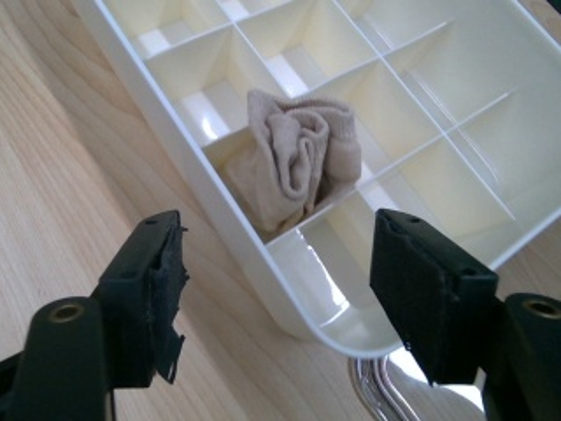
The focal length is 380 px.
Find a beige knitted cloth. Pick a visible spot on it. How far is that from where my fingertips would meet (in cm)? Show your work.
Where the fingertips would meet: at (275, 232), depth ≈ 11.2 cm
Beige knitted cloth: at (298, 169), depth ≈ 16.2 cm
Forward = object depth - fingertip depth = 16.2 - 11.2 = 5.0 cm
Right of the fingertips ≈ 1.4 cm
Down from the fingertips ≈ -2.4 cm
Distance = √(forward² + right² + down²) = √(5.0² + 1.4² + (-2.4)²) = 5.7 cm
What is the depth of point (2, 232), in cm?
20.6
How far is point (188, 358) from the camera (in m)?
0.198
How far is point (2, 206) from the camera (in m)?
0.210
